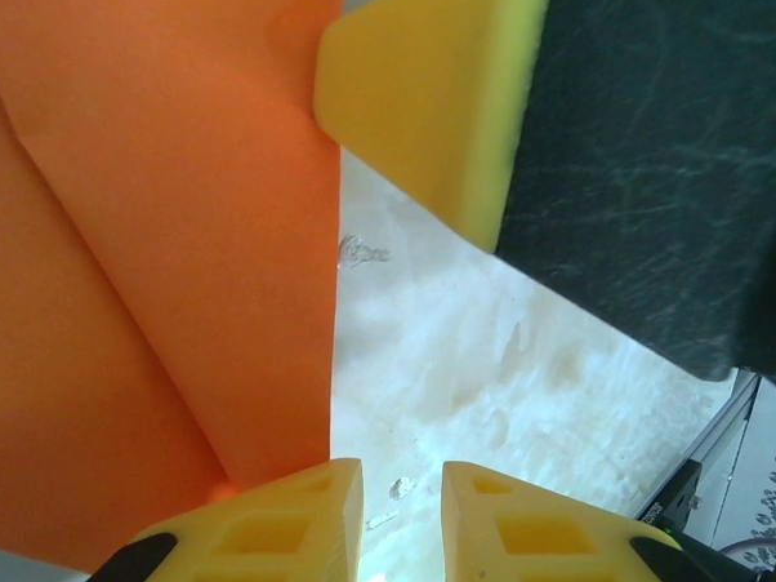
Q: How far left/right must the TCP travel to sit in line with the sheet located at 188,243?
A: left by 0.032 m
